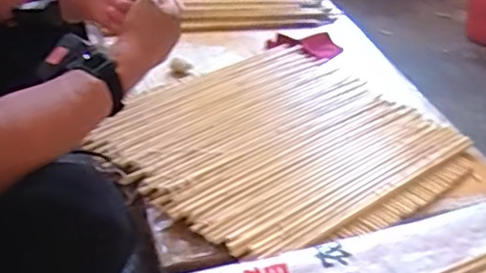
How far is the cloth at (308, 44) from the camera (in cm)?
122.0
